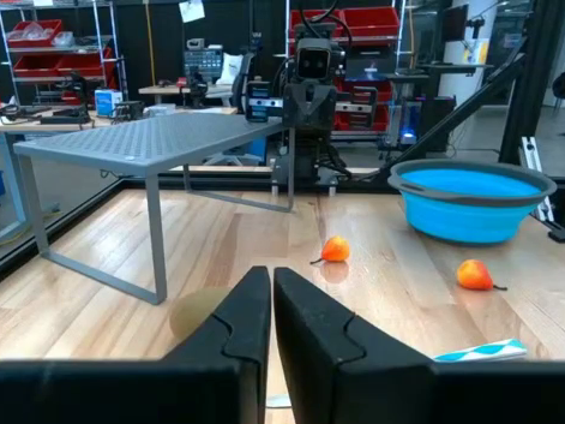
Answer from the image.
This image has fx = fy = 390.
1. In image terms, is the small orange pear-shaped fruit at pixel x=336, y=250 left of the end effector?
No.
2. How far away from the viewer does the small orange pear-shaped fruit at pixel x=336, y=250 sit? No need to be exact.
49 centimetres.
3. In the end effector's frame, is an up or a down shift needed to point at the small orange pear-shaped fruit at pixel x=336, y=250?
Down.
